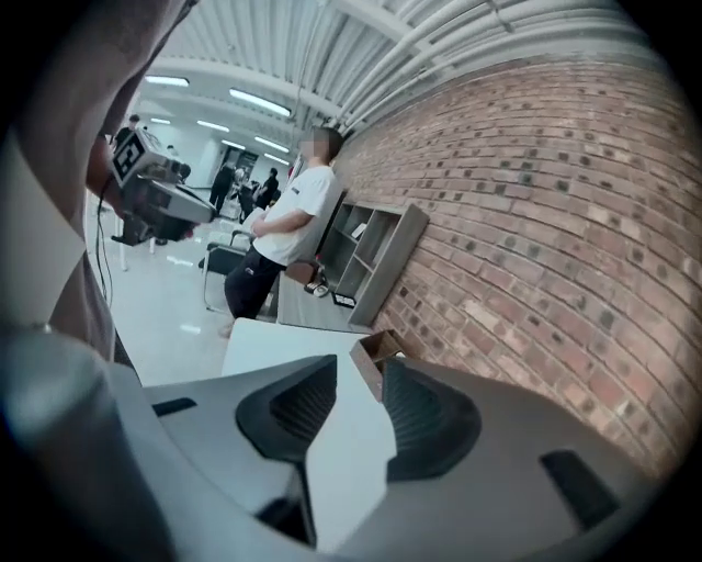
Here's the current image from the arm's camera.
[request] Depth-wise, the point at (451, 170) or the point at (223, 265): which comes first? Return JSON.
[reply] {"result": "point at (451, 170)"}
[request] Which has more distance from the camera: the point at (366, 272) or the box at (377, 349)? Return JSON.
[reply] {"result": "point at (366, 272)"}
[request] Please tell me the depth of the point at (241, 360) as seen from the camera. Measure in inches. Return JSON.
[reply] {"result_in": 13.8}
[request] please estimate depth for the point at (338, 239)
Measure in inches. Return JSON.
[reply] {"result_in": 55.2}
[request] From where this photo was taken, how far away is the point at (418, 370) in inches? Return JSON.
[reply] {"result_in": 3.0}
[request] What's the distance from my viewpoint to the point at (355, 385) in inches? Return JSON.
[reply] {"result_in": 17.5}
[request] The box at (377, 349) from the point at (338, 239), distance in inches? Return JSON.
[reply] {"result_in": 40.6}
